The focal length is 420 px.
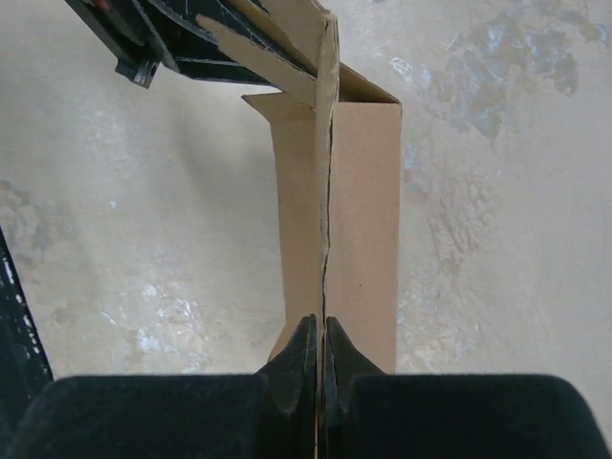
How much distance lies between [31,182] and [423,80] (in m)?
0.351

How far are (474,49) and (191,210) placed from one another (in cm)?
28.9

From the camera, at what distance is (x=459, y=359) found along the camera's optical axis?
373 mm

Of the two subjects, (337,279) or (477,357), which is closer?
(337,279)

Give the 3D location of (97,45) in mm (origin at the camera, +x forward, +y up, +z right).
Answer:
(362, 157, -178)

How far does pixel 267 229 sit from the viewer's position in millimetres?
368

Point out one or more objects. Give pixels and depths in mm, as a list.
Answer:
- worn tan tabletop (152, 191): 366 mm
- plain brown cardboard paper box (362, 220): 210 mm

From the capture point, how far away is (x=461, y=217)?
0.369 metres

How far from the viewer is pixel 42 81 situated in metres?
0.362

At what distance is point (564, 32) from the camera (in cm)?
36.4

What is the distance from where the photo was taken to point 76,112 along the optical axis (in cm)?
36.3

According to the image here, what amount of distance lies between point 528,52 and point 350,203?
11.01 inches

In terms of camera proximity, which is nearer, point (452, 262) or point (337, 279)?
point (337, 279)

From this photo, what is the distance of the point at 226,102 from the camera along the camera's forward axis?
1.194ft

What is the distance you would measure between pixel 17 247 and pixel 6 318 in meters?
0.062

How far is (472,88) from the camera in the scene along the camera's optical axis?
14.37 inches

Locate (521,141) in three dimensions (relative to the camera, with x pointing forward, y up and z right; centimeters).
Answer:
(36.7, 8.0, 19.6)
